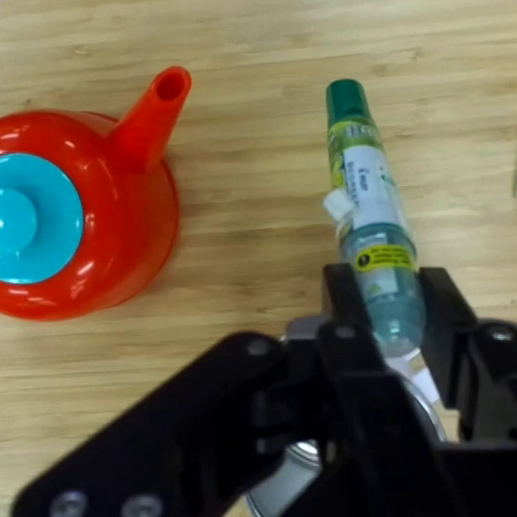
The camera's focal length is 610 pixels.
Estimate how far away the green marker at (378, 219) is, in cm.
17.4
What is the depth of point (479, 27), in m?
0.333
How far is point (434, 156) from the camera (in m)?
0.339
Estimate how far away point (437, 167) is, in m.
0.339
